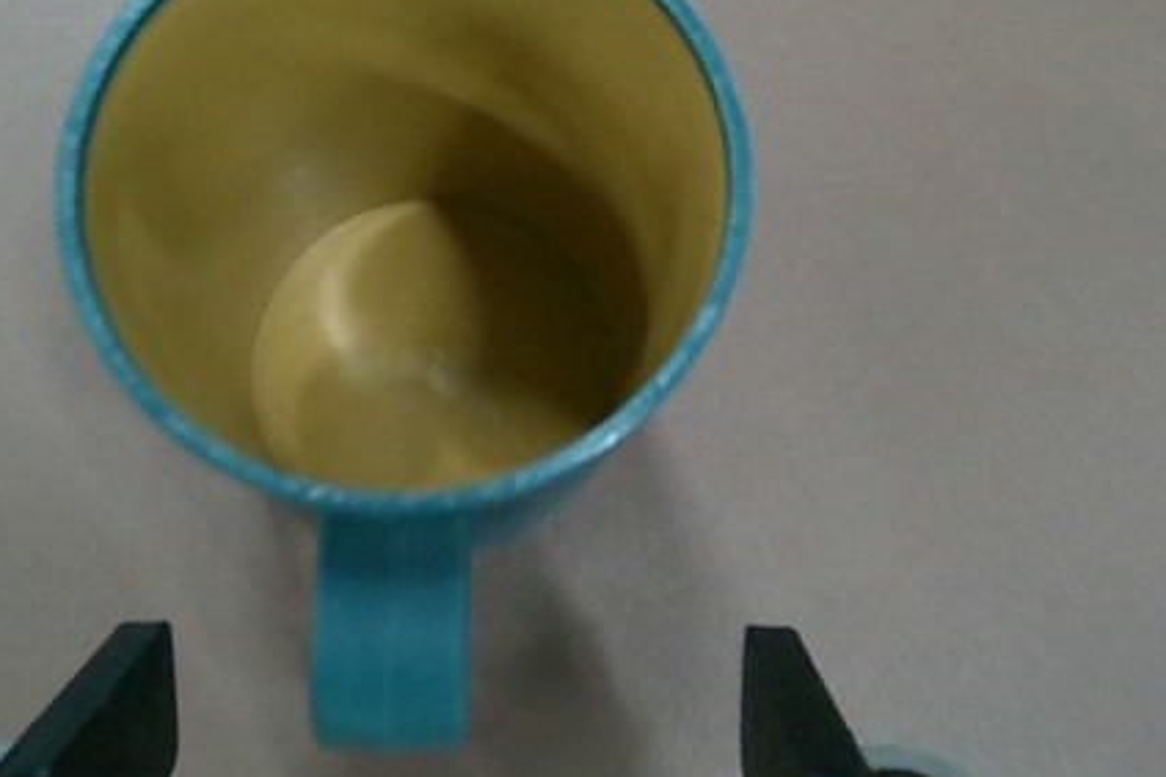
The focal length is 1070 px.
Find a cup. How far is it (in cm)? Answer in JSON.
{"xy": [401, 163], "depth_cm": 20.8}
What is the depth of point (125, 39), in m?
0.126
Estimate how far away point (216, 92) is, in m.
0.152
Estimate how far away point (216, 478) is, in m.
0.209
